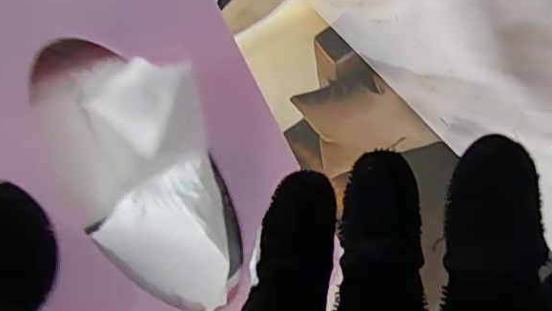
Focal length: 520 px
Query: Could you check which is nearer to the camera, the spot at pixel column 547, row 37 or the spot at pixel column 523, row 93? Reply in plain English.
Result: The spot at pixel column 547, row 37, it seems.
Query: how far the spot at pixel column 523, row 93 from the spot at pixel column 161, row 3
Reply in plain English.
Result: That's roughly 19.9 cm.
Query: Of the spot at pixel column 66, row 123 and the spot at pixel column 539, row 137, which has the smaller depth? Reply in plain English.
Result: the spot at pixel column 66, row 123
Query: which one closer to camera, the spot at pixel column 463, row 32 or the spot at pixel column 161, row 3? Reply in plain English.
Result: The spot at pixel column 161, row 3 is closer.
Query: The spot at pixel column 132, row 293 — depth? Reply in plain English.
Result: I'd say 14.3 cm.
